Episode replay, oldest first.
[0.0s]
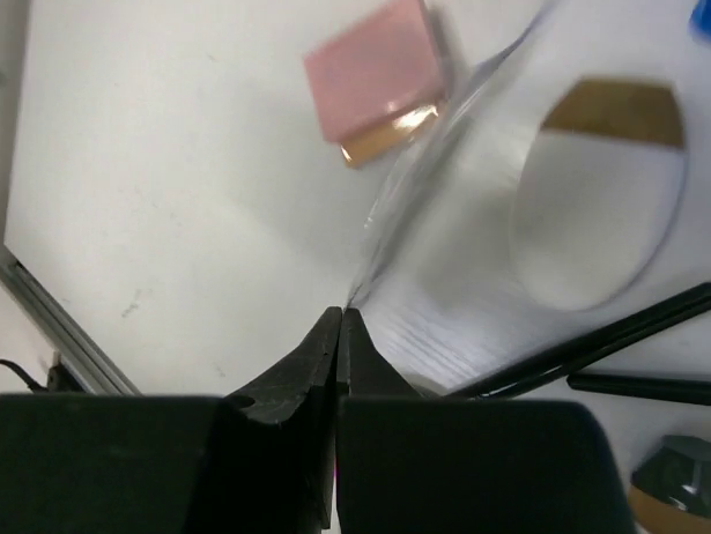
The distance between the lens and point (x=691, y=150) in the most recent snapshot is 17.8 cm.
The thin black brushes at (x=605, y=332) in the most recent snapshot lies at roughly 19.6 cm from the camera.
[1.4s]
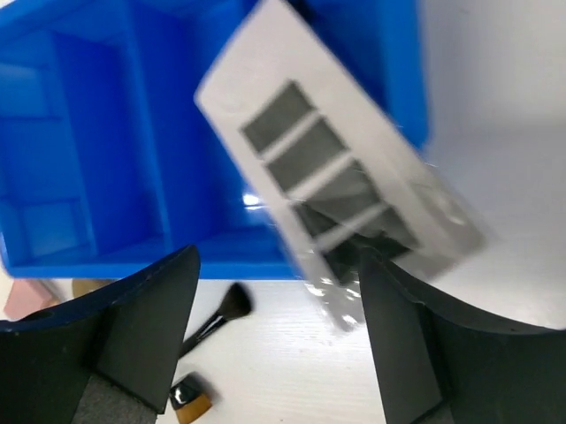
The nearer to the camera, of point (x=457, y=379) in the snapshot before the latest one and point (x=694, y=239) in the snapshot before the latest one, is point (x=694, y=239) in the snapshot before the latest one.
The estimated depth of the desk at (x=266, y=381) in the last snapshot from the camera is 31.2 cm.
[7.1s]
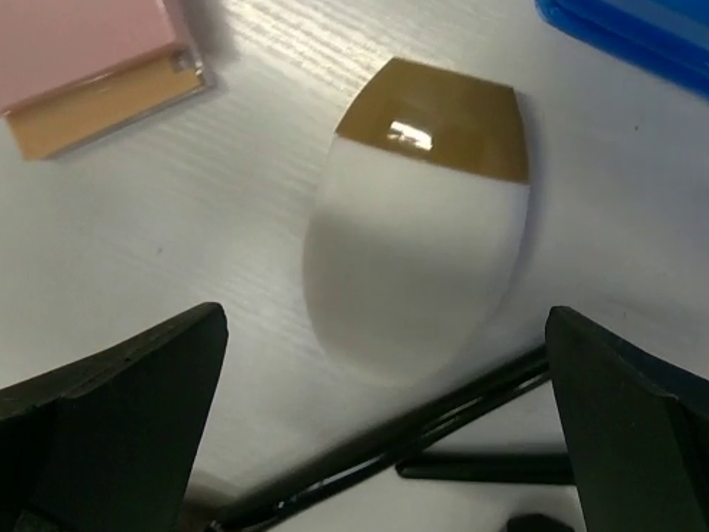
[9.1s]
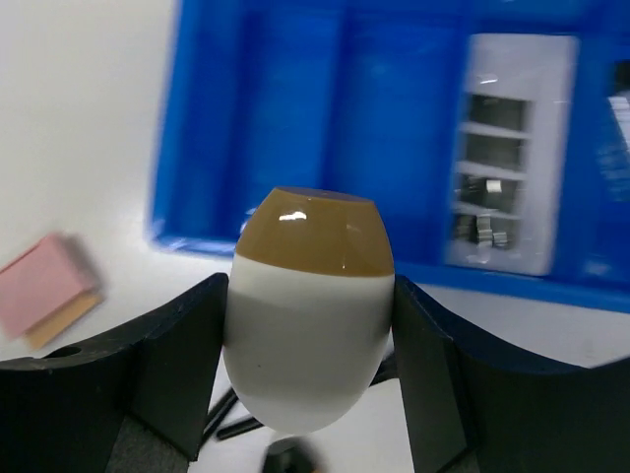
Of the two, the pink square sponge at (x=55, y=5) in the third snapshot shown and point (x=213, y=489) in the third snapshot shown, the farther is point (x=213, y=489) in the third snapshot shown.
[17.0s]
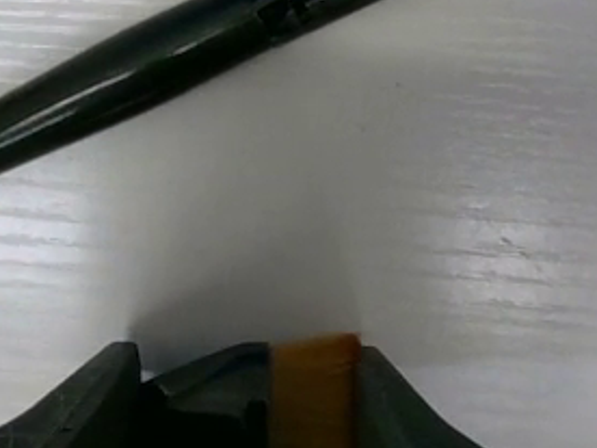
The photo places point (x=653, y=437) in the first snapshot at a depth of 19.6 cm.
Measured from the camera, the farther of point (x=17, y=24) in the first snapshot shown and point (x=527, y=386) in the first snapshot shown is point (x=17, y=24) in the first snapshot shown.
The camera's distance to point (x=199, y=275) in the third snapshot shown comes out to 19.8 cm.
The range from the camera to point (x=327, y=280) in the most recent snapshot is 14.6 cm.
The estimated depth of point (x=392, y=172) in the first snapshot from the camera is 25.3 cm.
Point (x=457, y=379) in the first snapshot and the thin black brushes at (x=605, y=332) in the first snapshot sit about 7.9 cm from each other.
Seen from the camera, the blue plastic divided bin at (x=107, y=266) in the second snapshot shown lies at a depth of 24.5 cm.
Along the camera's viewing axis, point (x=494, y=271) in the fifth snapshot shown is 14.7 cm out.
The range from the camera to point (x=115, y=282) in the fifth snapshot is 14.5 cm.
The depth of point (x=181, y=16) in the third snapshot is 16.0 cm.
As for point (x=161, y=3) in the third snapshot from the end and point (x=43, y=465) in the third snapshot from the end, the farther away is point (x=161, y=3) in the third snapshot from the end.
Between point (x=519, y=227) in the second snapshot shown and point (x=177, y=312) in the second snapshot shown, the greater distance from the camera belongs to point (x=519, y=227) in the second snapshot shown.
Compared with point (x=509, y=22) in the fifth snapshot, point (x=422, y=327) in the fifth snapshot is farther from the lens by 2.2 cm.
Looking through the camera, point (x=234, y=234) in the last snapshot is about 14.2 cm away.
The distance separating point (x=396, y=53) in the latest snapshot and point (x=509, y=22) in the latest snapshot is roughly 1.7 cm.
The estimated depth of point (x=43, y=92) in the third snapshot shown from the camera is 16.9 cm.
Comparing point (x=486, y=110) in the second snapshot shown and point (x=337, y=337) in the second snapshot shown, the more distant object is point (x=337, y=337) in the second snapshot shown.
